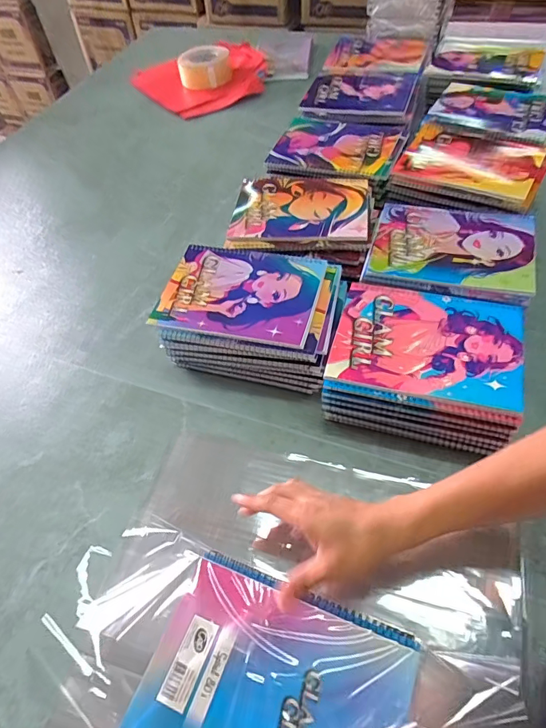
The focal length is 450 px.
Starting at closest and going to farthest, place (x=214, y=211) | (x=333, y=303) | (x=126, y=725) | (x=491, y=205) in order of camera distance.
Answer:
1. (x=126, y=725)
2. (x=333, y=303)
3. (x=491, y=205)
4. (x=214, y=211)

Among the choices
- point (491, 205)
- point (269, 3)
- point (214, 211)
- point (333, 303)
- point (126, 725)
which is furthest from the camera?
point (269, 3)

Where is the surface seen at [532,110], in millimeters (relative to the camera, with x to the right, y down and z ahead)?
(461, -450, 798)

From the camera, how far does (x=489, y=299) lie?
542 mm

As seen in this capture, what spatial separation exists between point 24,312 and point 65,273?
0.096 meters

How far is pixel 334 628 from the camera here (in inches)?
14.57

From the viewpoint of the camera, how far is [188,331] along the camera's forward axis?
21.40 inches

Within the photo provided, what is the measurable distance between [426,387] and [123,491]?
1.170 feet

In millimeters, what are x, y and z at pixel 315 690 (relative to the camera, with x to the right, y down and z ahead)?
(32, 252, 347)

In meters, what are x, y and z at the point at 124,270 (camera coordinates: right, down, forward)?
(-0.252, -0.158, 0.764)

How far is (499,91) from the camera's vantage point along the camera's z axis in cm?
83.3

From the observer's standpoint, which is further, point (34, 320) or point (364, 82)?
point (364, 82)

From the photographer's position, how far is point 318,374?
537 millimetres

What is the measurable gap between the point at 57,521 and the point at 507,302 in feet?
1.894

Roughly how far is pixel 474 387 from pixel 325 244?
28.3 centimetres

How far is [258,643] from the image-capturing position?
0.367 m

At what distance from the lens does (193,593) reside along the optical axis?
39.6 cm

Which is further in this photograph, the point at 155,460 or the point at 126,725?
the point at 155,460

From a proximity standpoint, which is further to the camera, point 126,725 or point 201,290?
point 201,290

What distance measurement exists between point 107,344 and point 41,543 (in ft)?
0.943

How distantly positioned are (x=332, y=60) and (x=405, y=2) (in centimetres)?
23.1

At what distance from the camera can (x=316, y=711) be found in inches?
13.36

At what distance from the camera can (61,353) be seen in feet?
2.172
